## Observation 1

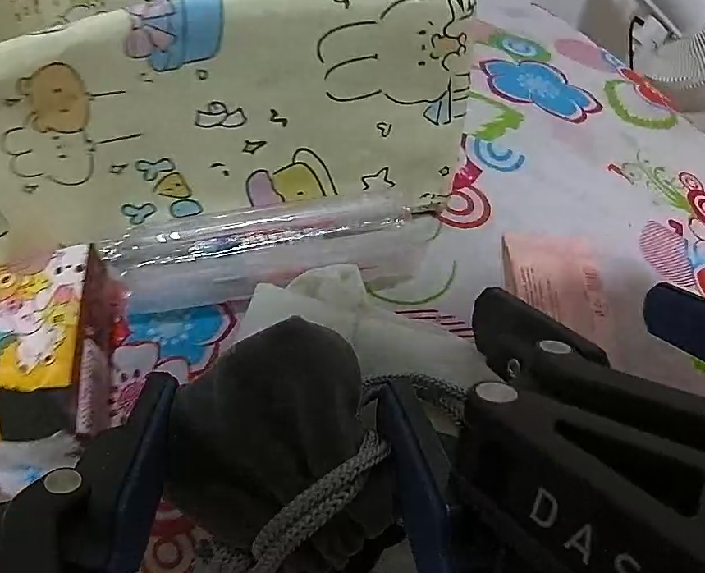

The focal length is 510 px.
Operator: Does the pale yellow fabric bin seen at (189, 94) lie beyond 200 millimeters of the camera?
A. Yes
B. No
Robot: B
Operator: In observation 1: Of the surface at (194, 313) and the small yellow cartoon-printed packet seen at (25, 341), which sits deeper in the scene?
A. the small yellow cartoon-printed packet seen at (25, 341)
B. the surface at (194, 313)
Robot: B
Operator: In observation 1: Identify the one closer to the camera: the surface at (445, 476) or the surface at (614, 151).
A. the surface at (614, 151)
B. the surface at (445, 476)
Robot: B
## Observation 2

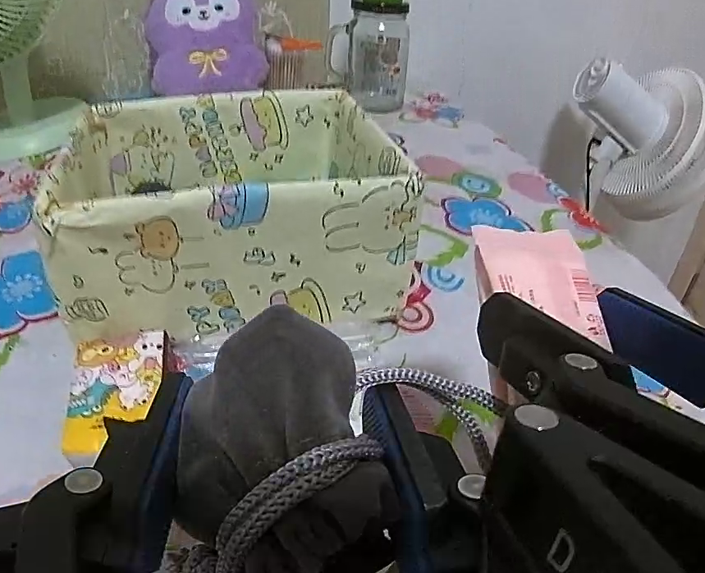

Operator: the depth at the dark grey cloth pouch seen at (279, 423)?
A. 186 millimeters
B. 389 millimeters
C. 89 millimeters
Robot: C
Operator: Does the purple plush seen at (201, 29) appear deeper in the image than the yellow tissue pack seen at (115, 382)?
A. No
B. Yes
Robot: B
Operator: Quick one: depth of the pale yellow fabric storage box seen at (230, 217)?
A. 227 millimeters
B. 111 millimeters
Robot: A
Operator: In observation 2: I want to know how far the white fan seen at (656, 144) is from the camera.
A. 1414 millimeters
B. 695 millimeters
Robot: B
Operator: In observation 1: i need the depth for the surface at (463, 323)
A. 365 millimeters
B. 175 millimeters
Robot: B
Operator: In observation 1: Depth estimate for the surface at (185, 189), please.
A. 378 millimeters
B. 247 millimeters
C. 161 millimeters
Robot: C
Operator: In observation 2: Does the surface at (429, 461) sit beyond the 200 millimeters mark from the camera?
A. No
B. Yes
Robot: A
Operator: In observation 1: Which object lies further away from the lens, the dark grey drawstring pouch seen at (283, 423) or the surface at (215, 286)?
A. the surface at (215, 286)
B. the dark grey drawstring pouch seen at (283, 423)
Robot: A
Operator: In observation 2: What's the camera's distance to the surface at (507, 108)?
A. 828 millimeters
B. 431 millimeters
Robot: A
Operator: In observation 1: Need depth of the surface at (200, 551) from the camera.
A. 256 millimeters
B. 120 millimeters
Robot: B
